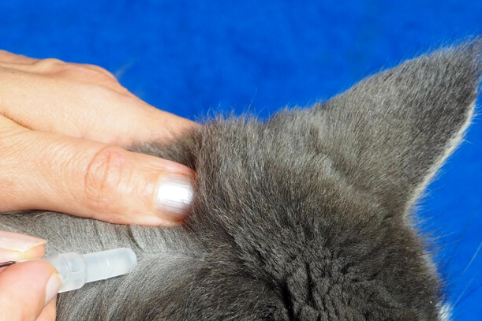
the transparent plastic tube depth estimate (cm) = 33.1
